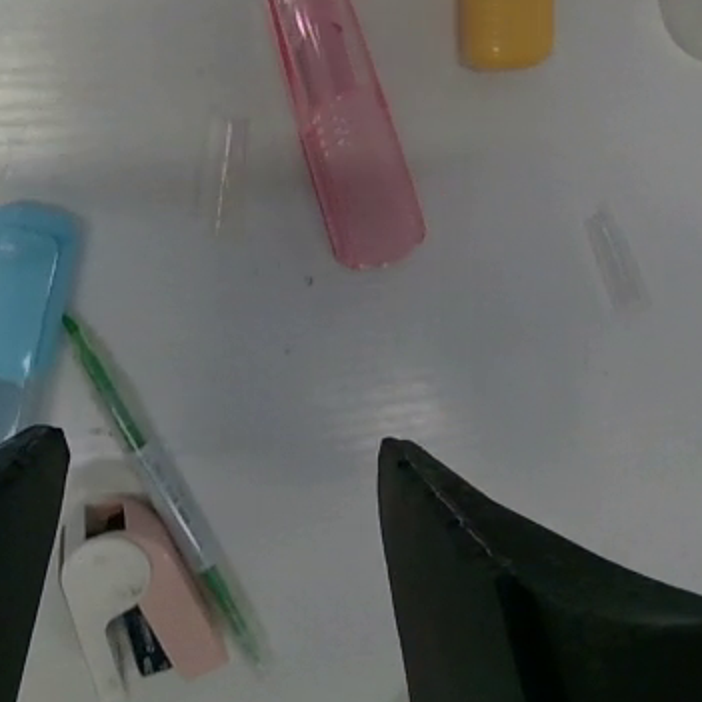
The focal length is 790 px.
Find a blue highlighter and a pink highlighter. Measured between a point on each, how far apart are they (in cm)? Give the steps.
Blue highlighter: pixel (33, 241), depth ≈ 20.1 cm
Pink highlighter: pixel (361, 177), depth ≈ 21.6 cm
Offset in the image plane ≈ 8.8 cm
Depth offset = 21.6 - 20.1 = 1.5 cm
Total distance = √(offset in the image plane² + depth offset²) = √(8.8² + 1.5²) = 8.9 cm
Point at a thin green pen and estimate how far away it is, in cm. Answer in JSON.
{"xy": [193, 535], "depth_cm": 25.0}
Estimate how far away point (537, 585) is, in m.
0.077
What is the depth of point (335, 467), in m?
0.256
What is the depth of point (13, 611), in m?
0.122
